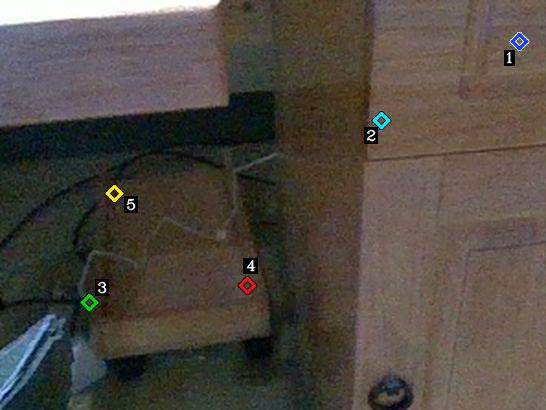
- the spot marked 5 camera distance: 1364 millimeters
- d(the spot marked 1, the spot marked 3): 884 millimeters
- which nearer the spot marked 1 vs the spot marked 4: the spot marked 1
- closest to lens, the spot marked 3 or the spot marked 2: the spot marked 2
